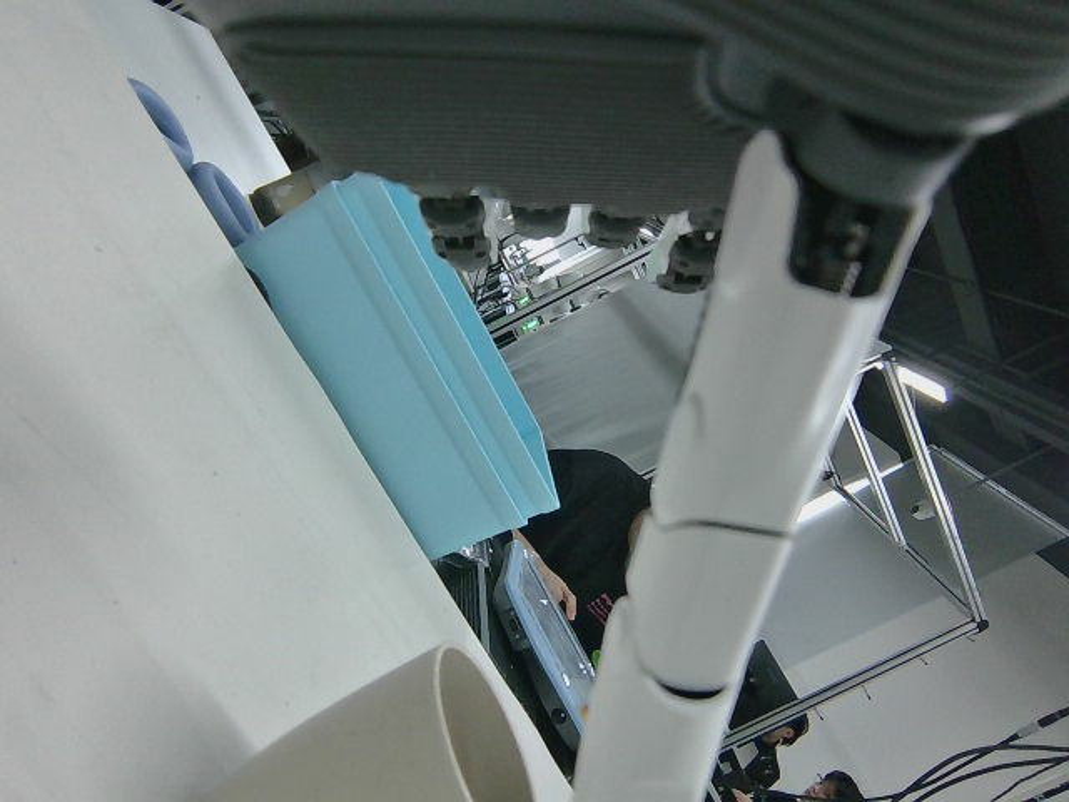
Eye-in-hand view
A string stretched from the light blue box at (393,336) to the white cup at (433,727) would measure 416 mm.
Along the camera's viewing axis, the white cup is 230 mm out.
